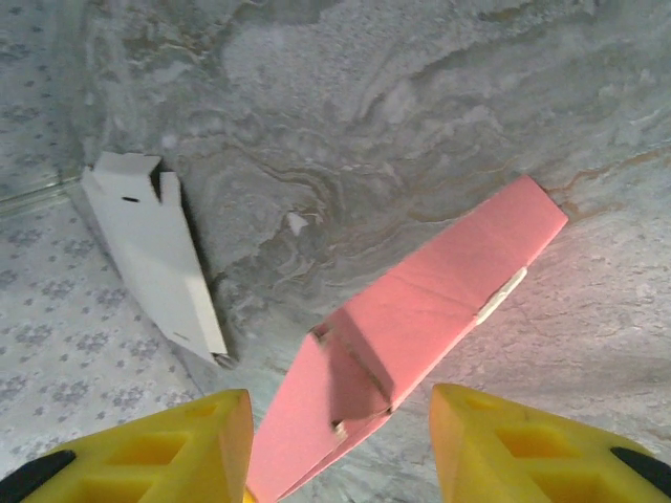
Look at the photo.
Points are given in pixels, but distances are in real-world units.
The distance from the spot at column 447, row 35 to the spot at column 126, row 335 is seventy-five centimetres.
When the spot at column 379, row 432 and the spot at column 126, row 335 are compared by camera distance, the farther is the spot at column 126, row 335.
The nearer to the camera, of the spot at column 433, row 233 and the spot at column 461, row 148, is the spot at column 461, row 148.
